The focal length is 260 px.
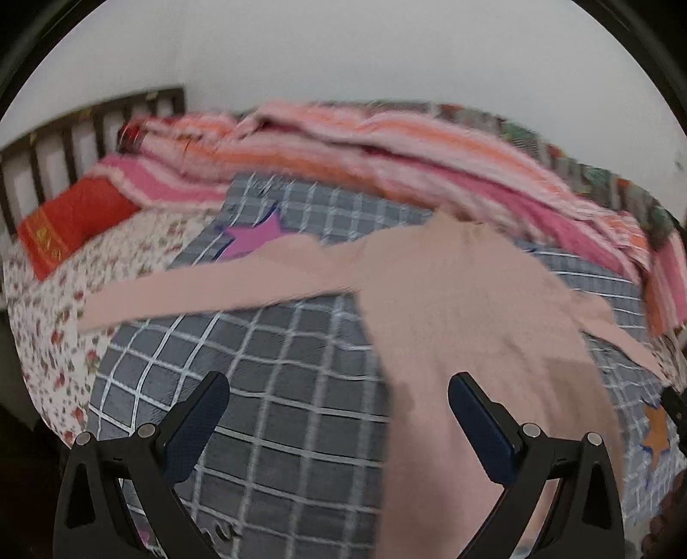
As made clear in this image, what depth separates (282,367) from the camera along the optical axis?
0.23 meters

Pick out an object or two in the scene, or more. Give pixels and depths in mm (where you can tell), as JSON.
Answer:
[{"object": "pink ribbed sweater", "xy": [463, 301], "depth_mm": 327}, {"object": "wooden rail", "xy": [83, 115]}, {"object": "red pillow", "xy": [68, 219]}, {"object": "grey checked blanket", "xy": [274, 370], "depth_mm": 231}]

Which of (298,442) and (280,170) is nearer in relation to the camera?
(298,442)

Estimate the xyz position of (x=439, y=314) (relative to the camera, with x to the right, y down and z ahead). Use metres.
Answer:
(0.120, 0.019, 0.302)

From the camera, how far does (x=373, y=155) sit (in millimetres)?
449

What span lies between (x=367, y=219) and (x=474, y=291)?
0.711 ft

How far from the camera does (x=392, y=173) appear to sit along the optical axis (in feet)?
1.47

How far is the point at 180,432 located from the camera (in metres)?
0.06

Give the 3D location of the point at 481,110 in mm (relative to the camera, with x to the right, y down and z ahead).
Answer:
(358, -476, 470)

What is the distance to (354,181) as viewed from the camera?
18.49 inches

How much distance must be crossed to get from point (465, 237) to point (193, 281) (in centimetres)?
44.4

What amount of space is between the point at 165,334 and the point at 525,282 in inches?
20.89

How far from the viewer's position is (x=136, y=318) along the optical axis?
0.25m

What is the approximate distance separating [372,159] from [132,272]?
461 millimetres

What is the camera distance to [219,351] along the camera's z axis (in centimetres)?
23.7

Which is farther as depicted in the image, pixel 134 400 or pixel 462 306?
pixel 462 306

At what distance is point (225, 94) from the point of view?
69.3 centimetres

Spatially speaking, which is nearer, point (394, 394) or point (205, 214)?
point (394, 394)
